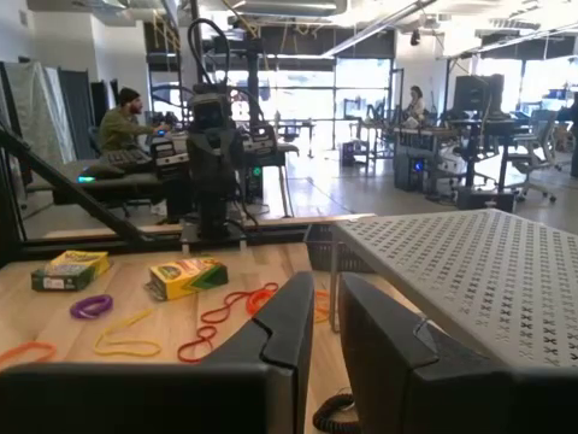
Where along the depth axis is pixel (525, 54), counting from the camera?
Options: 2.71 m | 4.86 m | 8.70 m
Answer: 4.86 m
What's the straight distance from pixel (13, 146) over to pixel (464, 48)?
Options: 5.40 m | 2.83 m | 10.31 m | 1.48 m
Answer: 5.40 m
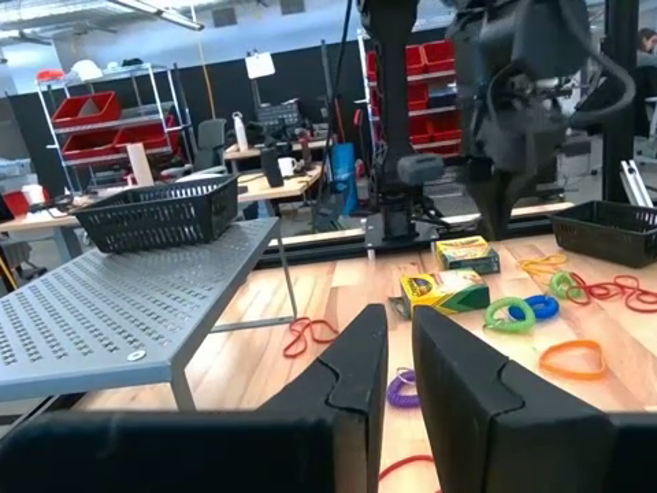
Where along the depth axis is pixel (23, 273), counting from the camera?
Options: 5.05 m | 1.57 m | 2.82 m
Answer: 2.82 m
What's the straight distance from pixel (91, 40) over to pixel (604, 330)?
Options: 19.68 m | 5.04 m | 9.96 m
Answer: 5.04 m
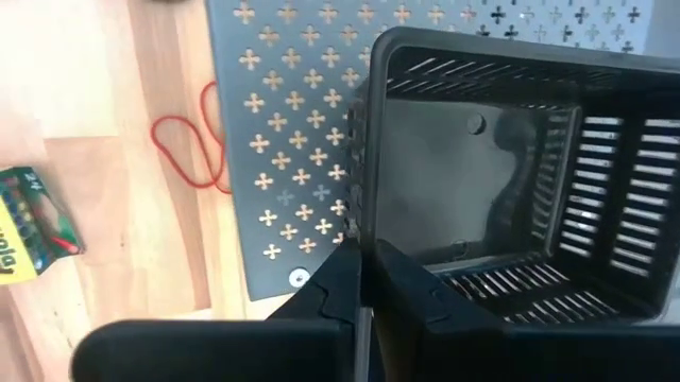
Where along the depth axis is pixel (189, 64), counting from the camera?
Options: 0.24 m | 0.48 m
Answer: 0.24 m
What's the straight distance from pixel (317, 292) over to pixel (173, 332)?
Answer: 0.04 m.
